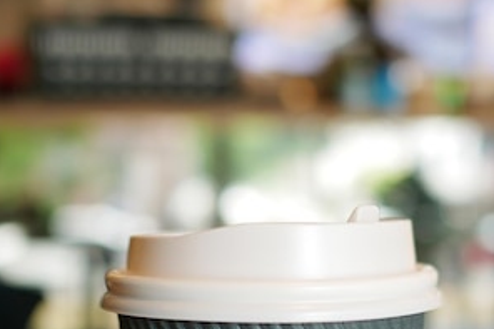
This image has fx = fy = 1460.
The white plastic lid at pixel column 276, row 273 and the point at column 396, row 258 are four centimetres apart.
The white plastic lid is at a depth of thirty-six centimetres.
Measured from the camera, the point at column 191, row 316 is thirty-six centimetres away.
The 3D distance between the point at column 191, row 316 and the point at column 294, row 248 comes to three centimetres.
